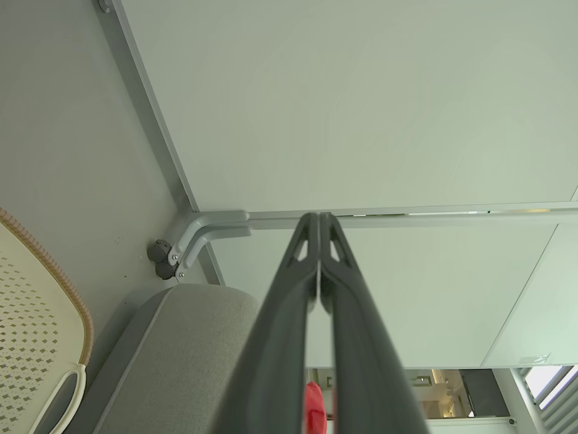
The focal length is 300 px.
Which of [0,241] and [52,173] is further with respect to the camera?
[52,173]

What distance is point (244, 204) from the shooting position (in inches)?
37.11

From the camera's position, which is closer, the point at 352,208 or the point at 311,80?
the point at 311,80

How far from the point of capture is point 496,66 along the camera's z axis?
616 millimetres

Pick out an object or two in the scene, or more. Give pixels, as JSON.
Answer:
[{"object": "clothing", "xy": [314, 413]}]

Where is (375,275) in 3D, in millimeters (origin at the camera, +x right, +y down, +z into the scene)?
(316, 208, 1080)

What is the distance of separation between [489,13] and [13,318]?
99.5 cm

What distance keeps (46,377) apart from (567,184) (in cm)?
121.6

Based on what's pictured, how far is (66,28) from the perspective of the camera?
58.6 centimetres

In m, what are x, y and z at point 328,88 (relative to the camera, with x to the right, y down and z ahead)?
(0.094, -0.303, 0.693)

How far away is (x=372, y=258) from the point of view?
103.4 centimetres

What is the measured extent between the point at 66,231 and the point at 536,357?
6.235 ft

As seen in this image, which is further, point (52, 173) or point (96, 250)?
point (96, 250)

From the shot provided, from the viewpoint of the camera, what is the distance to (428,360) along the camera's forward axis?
55.78 inches

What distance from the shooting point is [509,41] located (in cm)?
58.1

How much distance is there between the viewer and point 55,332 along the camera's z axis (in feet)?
1.513

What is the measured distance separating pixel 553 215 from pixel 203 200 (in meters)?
1.068

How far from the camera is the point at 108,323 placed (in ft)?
2.309
